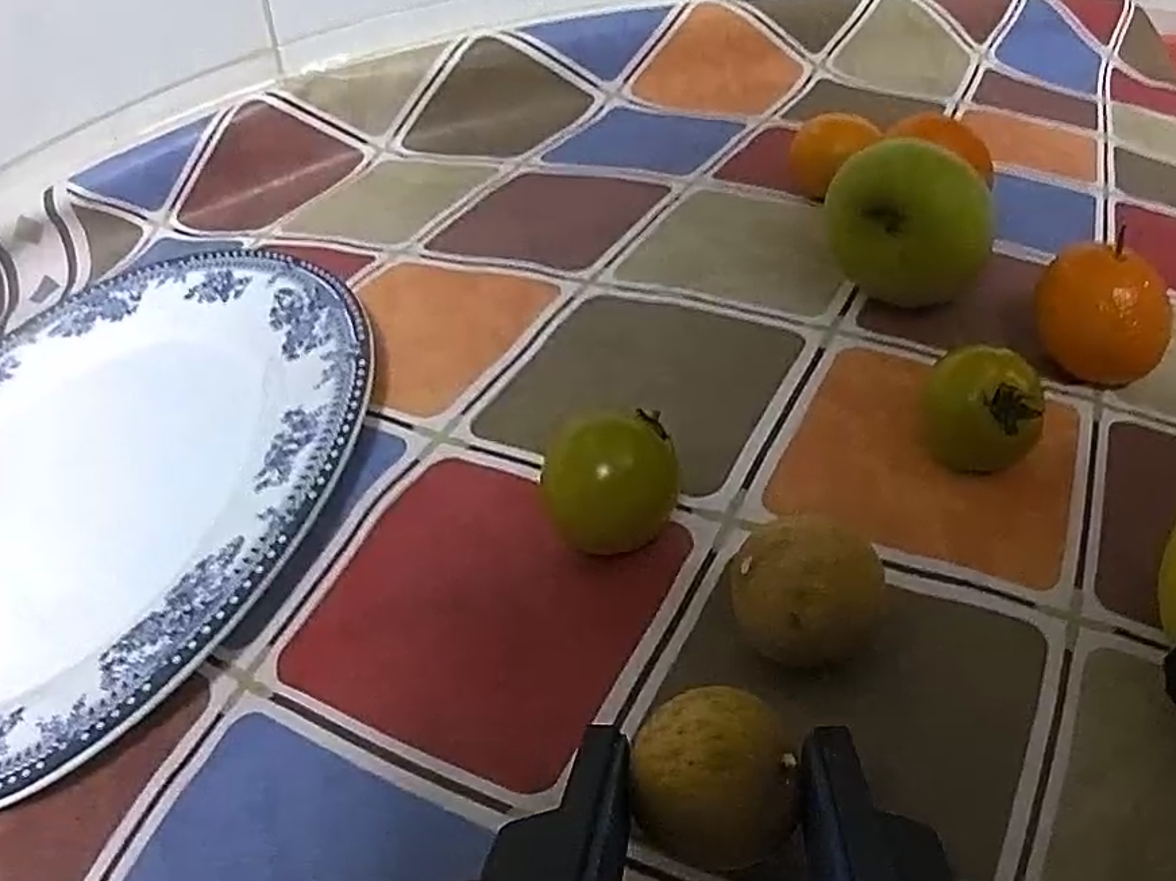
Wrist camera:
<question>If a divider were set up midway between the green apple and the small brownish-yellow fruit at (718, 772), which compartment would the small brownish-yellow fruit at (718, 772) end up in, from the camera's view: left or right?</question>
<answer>left</answer>
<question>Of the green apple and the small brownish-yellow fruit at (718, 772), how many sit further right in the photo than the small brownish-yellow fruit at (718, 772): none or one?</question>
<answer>one</answer>
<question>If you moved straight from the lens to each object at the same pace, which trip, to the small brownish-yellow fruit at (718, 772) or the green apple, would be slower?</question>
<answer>the green apple</answer>
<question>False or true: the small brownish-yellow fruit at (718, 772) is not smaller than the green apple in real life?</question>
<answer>false</answer>
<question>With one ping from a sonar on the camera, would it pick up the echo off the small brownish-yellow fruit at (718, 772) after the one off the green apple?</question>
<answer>no</answer>
